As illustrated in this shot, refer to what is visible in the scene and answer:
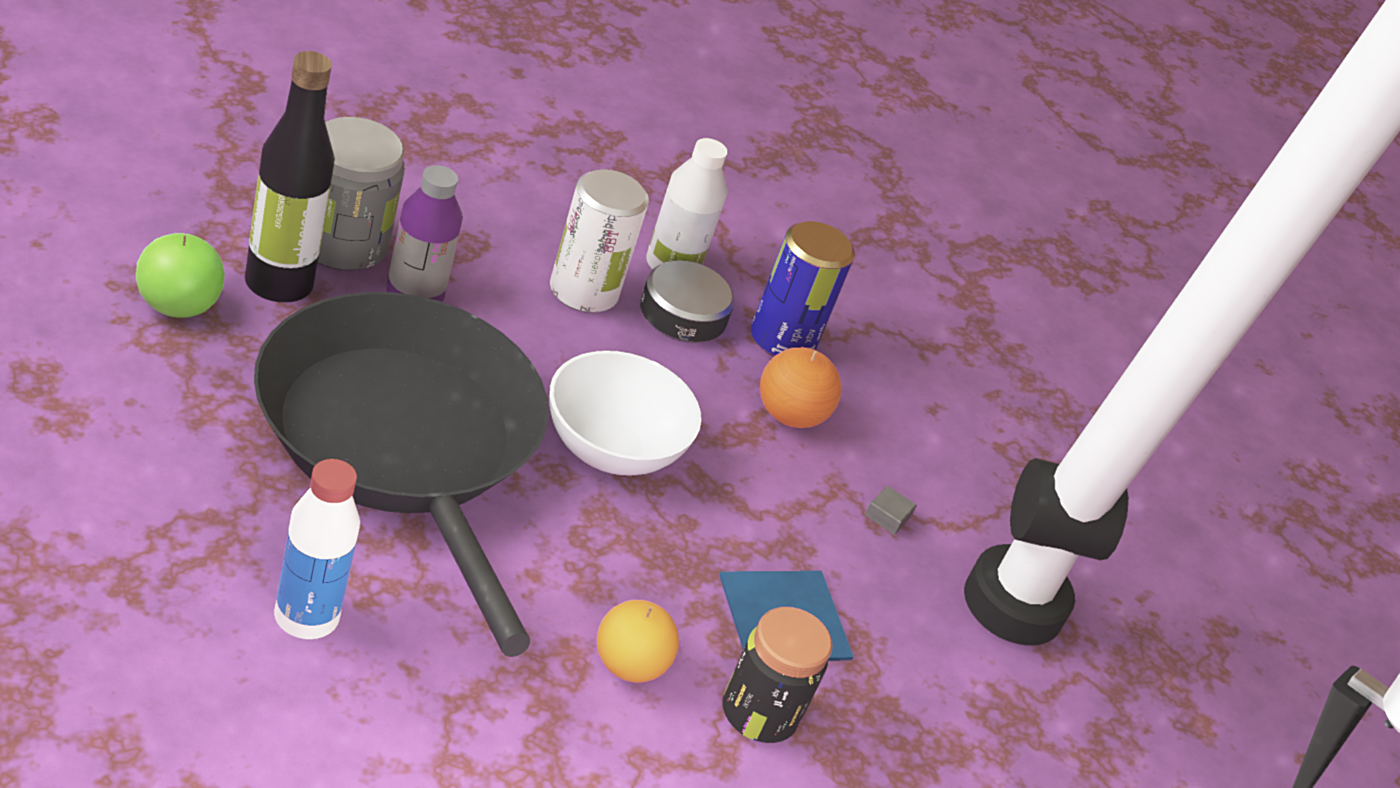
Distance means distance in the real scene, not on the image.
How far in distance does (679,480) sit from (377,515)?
267 mm

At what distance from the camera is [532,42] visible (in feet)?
6.63

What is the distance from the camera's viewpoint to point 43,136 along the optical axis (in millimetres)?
1684

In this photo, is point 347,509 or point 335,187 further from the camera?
point 335,187

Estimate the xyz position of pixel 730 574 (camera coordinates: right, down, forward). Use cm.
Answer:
(2.5, 14.7, 150.6)

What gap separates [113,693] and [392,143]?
1.867 feet

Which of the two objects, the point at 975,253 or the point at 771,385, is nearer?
the point at 771,385

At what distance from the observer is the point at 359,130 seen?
162.4cm

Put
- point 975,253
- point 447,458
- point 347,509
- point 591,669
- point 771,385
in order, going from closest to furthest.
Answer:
point 347,509
point 591,669
point 447,458
point 771,385
point 975,253

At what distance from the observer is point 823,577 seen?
5.027 feet

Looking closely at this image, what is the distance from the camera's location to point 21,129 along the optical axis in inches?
66.26

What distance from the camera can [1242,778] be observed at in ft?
4.92

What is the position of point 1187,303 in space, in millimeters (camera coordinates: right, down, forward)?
(339, -63, 1284)

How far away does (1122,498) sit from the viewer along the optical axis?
4.823ft

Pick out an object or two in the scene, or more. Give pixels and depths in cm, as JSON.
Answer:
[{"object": "can", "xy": [802, 288], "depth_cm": 167.4}]

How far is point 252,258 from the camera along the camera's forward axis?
1588 millimetres

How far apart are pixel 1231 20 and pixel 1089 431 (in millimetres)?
1323

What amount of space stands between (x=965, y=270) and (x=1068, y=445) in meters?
0.26
